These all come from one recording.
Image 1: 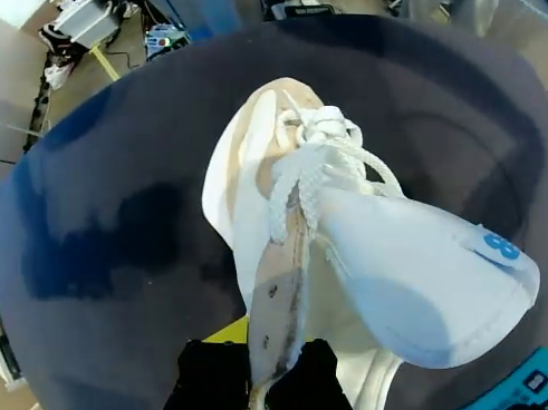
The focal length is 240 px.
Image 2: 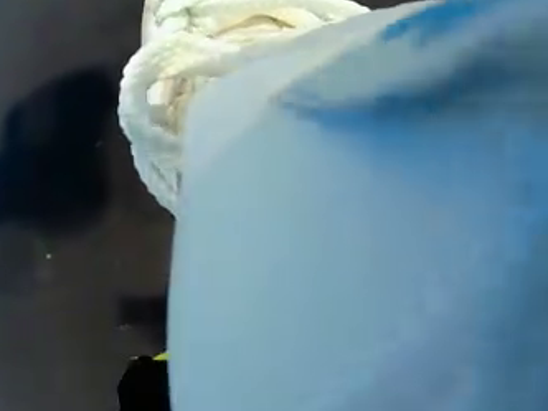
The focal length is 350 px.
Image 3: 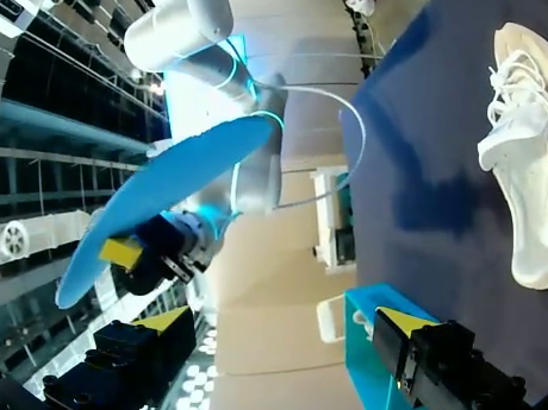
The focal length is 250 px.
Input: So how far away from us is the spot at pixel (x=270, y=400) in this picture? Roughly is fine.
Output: 1725 mm
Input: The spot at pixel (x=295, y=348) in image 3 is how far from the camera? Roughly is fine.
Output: 2258 mm
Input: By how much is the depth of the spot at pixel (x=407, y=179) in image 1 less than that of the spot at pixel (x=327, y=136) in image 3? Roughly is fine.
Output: 1978 mm
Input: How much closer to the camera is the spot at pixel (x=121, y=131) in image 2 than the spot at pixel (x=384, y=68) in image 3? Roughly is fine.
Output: 376 mm
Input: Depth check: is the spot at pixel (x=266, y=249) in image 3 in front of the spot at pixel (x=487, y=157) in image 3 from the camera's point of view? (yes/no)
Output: No
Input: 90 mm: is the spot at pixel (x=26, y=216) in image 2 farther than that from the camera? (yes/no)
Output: Yes
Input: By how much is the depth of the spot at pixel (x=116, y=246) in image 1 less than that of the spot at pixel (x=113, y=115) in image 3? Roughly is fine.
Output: 4745 mm
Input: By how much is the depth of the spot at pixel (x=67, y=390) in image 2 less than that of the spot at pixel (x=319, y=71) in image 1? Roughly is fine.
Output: 73 mm
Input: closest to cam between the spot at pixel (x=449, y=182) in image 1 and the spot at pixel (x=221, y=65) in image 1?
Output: The spot at pixel (x=449, y=182) in image 1
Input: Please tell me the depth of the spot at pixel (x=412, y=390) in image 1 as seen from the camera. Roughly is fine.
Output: 200 mm
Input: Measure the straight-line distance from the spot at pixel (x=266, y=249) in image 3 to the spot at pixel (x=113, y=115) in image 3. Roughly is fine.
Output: 5317 mm
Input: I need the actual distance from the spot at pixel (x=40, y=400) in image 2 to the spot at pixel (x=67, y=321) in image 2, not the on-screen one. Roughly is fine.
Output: 74 mm
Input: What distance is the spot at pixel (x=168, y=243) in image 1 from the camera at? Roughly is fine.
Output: 242 mm
